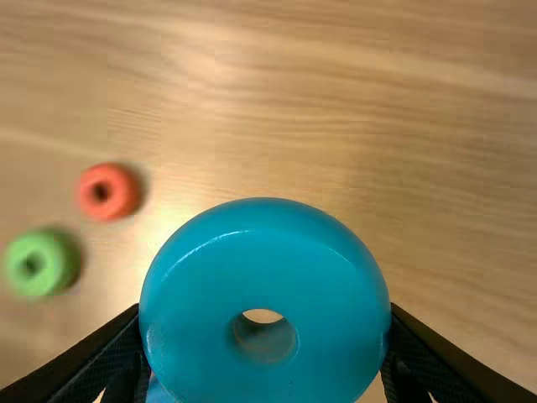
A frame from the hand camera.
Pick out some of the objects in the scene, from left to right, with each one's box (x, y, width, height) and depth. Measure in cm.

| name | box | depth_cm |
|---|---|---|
| green ring | [6, 230, 74, 68] | 25.5 |
| red ring | [77, 163, 63, 58] | 24.3 |

